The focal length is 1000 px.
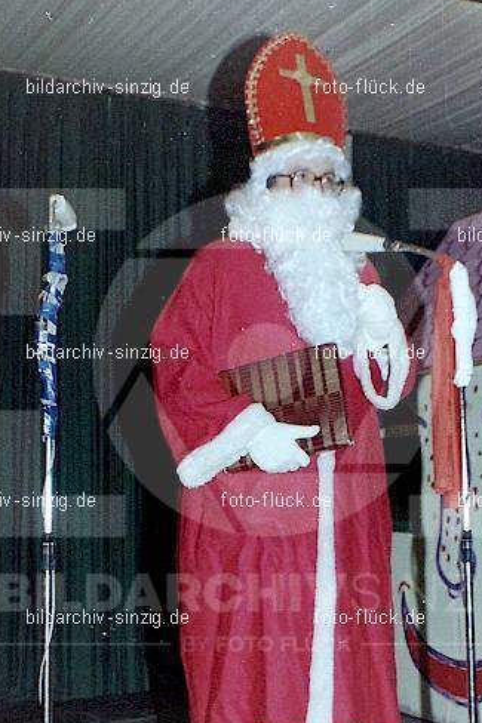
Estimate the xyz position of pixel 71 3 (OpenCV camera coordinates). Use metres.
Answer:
(-0.78, -1.65, 4.77)

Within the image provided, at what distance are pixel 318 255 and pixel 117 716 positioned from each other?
3043 mm

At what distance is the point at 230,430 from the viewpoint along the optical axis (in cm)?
226

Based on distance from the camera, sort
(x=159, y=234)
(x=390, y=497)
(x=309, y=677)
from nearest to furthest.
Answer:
(x=309, y=677)
(x=390, y=497)
(x=159, y=234)

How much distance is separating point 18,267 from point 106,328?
56 cm

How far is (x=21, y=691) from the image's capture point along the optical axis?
16.2 ft

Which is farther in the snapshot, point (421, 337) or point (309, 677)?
point (421, 337)

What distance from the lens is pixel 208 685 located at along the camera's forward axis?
2.30 m

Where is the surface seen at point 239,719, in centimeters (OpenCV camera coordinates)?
(0, 82, 225)

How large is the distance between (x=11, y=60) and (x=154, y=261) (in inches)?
49.1

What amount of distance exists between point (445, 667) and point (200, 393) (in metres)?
2.24

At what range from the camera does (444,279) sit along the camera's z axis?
2127mm

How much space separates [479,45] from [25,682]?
3.98 m

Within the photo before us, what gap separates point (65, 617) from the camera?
17.0 feet

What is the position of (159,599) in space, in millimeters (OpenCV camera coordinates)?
(-443, 1289, 5389)

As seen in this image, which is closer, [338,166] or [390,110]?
[338,166]

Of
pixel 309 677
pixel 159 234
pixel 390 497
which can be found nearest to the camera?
pixel 309 677

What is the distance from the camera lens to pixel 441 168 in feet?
21.6

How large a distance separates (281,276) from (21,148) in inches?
128

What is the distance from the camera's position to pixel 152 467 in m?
5.43

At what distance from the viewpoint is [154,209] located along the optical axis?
5.62 m

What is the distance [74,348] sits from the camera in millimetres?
5356
